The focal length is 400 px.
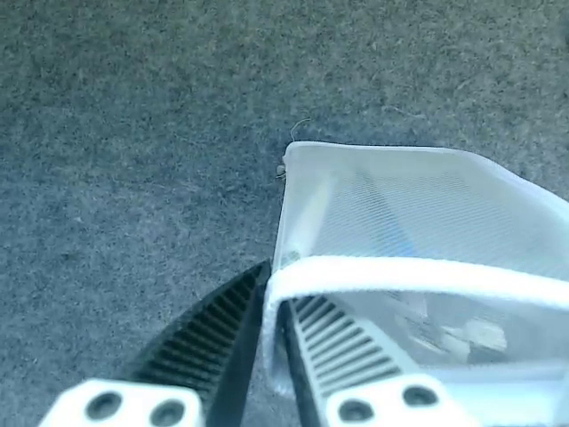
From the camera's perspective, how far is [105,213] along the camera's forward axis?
29.1 centimetres

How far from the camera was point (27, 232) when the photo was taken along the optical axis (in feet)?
0.947

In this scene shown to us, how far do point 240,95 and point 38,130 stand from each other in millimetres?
149

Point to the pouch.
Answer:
(400, 205)

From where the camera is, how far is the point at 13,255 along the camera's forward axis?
0.943 feet

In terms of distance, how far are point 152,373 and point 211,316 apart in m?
0.024

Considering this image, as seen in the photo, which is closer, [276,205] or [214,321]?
[214,321]

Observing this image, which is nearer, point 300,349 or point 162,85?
point 300,349

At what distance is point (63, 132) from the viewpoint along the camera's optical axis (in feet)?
0.964

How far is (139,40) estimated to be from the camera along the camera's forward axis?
0.298m

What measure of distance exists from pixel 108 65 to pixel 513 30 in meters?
0.301

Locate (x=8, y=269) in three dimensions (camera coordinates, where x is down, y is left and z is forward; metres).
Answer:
(0.039, 0.198, 0.287)

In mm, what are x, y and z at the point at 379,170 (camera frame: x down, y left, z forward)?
(-31, -64, 274)

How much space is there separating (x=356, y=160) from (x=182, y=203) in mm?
129

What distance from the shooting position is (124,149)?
294 mm

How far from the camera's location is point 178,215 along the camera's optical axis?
291mm

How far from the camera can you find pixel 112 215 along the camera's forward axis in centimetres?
29.1
